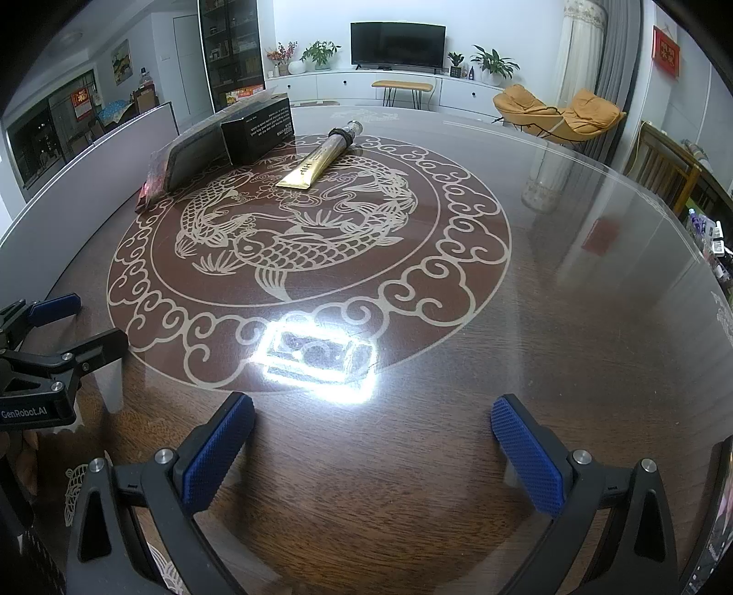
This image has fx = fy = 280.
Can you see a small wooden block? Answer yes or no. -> no
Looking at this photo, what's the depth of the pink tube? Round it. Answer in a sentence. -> I can't tell, because I don't see any pink tube.
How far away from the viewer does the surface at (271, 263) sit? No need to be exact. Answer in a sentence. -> I'd say 154 mm.
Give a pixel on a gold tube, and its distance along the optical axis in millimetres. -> (319, 160), 215 mm
